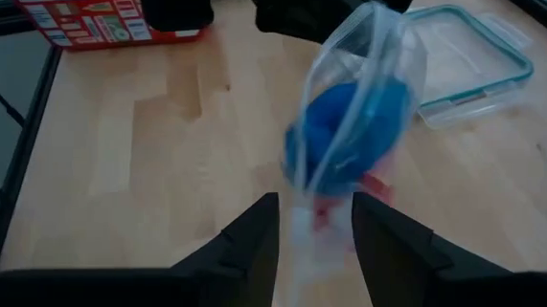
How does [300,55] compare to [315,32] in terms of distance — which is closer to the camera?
[315,32]

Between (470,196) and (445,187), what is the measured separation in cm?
2.4

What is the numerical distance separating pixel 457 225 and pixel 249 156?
21.8 centimetres

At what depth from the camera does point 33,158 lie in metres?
0.371

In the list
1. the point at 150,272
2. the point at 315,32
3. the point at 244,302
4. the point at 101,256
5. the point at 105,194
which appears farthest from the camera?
the point at 105,194

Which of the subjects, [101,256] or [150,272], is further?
[101,256]

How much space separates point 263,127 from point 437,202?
0.202 meters

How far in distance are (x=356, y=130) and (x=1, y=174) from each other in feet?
1.337

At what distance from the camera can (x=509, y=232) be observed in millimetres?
273

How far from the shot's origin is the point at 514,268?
255mm

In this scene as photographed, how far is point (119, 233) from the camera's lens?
306 millimetres

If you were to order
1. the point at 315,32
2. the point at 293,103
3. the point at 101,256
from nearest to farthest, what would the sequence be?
the point at 315,32 → the point at 101,256 → the point at 293,103

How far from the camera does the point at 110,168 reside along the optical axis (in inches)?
13.92

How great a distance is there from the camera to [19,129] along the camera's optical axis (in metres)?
0.399

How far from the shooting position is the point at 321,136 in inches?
5.67

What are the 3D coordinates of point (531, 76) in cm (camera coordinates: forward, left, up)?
(38.4, -33.3, 10.0)

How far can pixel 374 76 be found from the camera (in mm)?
132

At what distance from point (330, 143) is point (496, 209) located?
24.3 centimetres

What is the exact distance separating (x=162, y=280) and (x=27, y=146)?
449 millimetres

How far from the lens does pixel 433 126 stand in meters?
0.348

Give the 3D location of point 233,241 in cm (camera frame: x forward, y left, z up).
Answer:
(6.9, 0.9, -1.9)

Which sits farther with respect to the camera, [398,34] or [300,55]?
[300,55]

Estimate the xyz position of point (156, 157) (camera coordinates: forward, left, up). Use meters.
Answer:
(0.357, 0.132, -0.004)
